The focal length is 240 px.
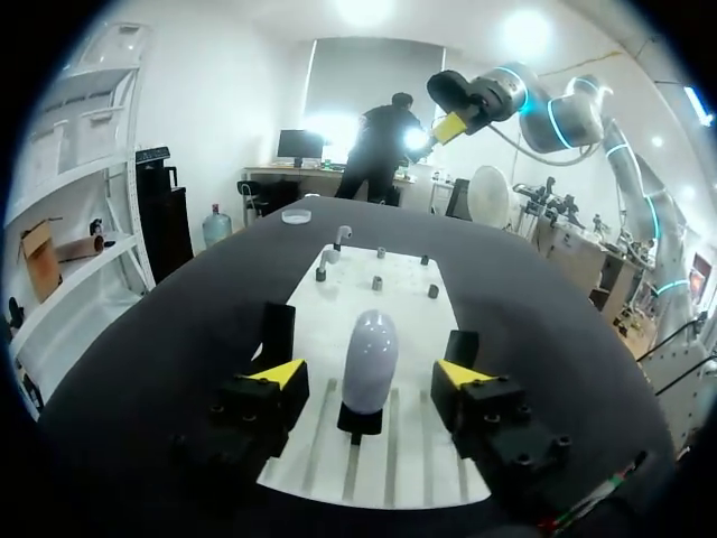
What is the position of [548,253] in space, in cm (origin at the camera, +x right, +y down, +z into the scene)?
(150.9, -17.1, 156.1)

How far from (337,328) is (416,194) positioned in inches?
97.26

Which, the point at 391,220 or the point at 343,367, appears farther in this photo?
the point at 391,220

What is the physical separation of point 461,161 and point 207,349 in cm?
283.9

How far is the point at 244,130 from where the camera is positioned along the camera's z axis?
70.35 inches

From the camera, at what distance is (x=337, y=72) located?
2010mm

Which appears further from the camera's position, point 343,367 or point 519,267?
point 519,267

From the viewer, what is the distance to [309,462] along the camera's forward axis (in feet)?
0.29

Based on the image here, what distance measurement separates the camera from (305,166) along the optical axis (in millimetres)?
2047

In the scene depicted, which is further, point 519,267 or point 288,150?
point 288,150

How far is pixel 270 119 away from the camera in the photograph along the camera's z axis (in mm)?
2096

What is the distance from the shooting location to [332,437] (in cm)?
10.4

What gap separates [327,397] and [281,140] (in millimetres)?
2833

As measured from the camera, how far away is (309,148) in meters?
2.28

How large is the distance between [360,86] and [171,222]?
2.39 meters

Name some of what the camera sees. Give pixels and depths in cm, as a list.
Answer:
- case (368, 355): 9.7 cm

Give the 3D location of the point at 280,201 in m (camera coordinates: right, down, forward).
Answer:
(-0.941, -0.778, 2.306)

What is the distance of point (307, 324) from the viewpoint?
0.18 meters
